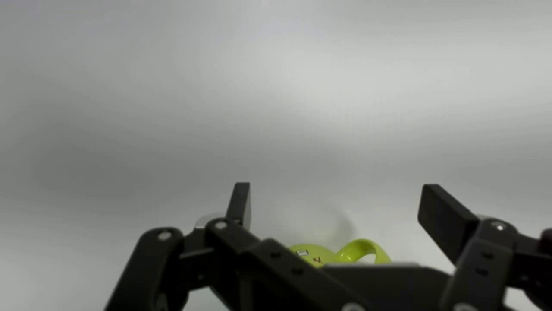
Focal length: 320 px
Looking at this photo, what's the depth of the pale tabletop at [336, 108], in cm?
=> The pale tabletop at [336, 108] sits about 29.2cm away.
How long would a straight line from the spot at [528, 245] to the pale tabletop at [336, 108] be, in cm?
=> Around 19.7cm, point to point.
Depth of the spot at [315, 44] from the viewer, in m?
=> About 0.285m from the camera.
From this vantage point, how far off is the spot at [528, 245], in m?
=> About 0.113m from the camera.
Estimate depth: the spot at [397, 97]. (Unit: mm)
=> 291mm, roughly.
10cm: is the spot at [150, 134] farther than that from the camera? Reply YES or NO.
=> YES
